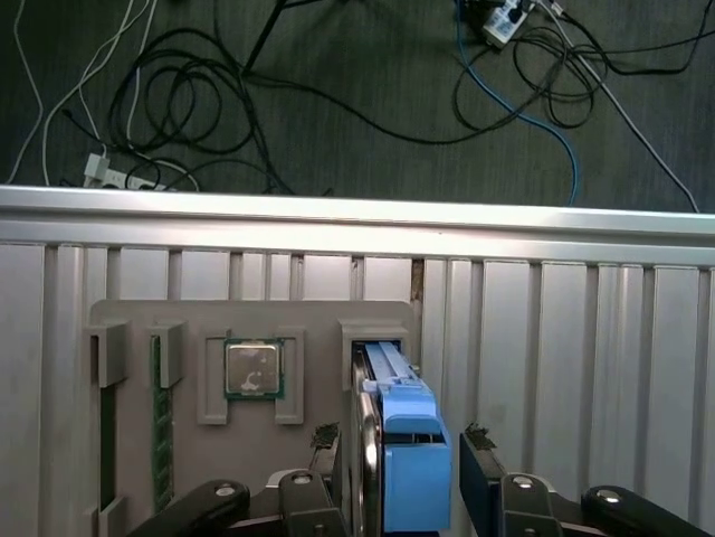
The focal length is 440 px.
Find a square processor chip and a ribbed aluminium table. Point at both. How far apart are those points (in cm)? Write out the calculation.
Square processor chip: at (254, 370), depth ~ 27.0 cm
Ribbed aluminium table: at (559, 358), depth ~ 29.8 cm
Offset in the image plane ~ 20.0 cm
Depth offset = 29.8 - 27.0 = 2.8 cm
Total distance = sqrt(offset in the image plane**2 + depth offset**2) = sqrt(20.0**2 + 2.8**2) = 20.2 cm
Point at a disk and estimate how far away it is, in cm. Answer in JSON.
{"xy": [410, 453], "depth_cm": 13.3}
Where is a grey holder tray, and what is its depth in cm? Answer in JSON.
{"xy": [314, 319], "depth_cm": 28.3}
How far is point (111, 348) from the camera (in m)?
0.26
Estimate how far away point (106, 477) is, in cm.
27.0
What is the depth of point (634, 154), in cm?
116.8
